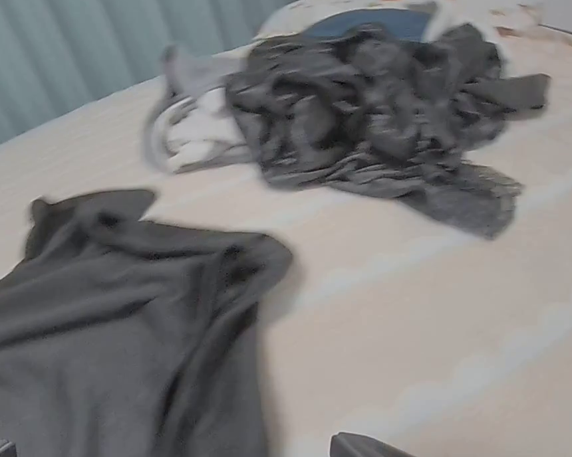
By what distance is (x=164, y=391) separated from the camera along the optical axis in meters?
0.14

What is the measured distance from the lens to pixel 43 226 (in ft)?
0.82

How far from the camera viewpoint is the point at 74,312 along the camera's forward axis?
17.8 centimetres

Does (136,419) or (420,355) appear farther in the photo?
(420,355)

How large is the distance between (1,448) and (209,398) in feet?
0.30

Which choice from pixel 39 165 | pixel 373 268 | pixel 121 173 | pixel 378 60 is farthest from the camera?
pixel 39 165

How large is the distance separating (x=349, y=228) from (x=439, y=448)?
142 mm

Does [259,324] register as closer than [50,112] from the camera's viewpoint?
Yes

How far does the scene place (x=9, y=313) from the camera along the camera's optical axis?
0.609ft

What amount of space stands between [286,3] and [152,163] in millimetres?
1469

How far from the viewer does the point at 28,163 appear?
544mm

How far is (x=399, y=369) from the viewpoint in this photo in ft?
0.49

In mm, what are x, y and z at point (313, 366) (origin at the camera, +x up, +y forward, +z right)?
(-62, 154, 15)

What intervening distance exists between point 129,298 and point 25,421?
91 millimetres

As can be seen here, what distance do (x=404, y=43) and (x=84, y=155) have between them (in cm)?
47.2

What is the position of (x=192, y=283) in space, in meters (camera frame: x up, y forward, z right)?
(-0.031, 0.189, -0.052)

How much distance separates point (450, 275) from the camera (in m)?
0.19

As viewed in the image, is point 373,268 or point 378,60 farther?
point 378,60

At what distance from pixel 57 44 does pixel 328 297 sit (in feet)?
4.93

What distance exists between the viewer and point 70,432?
0.12 m

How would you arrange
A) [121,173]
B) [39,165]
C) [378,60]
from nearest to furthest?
[378,60], [121,173], [39,165]

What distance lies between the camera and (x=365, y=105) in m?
0.27

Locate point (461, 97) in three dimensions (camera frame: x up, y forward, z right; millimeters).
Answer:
(124, 328, 173)
